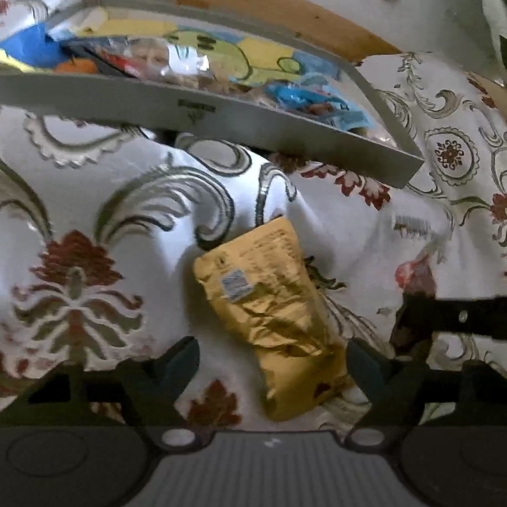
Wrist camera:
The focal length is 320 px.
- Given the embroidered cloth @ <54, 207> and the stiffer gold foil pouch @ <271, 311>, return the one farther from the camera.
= stiffer gold foil pouch
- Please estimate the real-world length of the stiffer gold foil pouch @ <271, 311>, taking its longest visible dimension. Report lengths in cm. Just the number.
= 9.7
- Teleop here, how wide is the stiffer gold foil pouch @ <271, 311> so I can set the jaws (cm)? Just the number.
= 4.7
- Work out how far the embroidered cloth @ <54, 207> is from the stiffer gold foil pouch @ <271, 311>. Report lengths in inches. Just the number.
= 4.7
